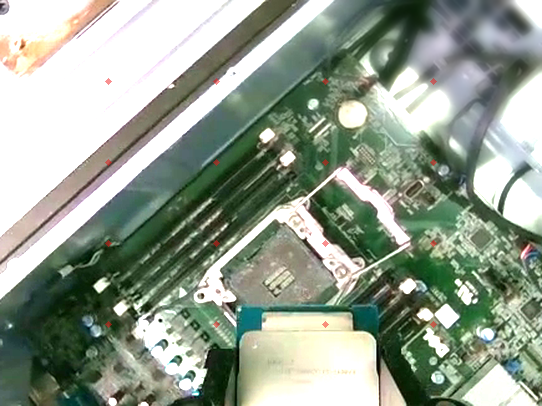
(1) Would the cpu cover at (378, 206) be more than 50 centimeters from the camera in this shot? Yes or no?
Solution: No.
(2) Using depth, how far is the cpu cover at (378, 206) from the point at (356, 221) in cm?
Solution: 1.8
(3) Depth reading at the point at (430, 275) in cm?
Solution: 33.9
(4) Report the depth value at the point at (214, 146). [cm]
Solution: 31.8
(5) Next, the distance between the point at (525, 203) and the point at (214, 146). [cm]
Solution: 22.4
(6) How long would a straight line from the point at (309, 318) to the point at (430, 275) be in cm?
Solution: 20.4
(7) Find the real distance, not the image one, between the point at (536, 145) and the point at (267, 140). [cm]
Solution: 15.9
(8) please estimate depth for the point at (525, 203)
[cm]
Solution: 35.1
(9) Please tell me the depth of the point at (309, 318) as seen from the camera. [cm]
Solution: 16.0
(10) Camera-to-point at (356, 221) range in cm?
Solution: 34.1
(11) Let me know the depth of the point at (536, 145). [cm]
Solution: 25.8
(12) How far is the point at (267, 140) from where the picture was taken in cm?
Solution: 32.5
